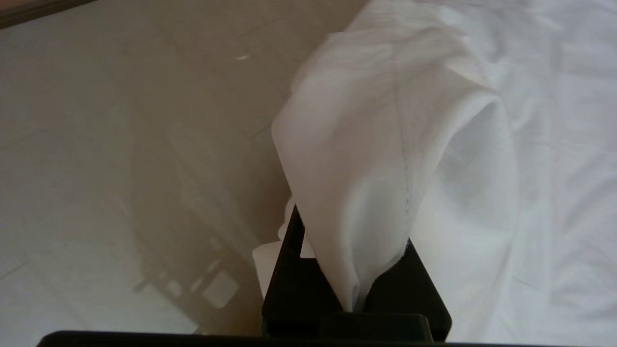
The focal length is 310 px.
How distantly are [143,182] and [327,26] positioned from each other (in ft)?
2.71

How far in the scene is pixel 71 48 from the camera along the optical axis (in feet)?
2.69

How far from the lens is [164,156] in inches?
33.22

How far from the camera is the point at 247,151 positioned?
0.93 m

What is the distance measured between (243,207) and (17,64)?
685mm

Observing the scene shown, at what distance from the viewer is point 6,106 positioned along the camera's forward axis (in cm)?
78.7

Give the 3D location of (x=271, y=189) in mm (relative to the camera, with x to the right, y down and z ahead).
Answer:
(-113, 32, 926)

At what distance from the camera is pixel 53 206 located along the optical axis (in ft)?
2.56

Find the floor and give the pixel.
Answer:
(121, 145)

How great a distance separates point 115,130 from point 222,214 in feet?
1.19

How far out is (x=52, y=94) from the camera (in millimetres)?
808

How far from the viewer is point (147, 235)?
820 millimetres

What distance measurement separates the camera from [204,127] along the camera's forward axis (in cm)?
89.4

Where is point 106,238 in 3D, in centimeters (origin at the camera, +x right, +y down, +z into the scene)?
(-52.2, 15.4, 79.7)

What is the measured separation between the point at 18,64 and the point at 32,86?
66 millimetres
